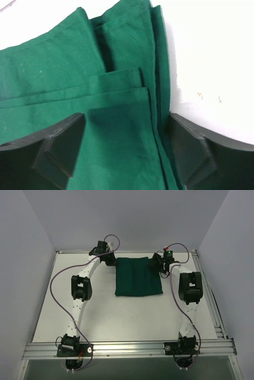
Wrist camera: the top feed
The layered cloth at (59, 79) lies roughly 9.5 centimetres from the fingertips.
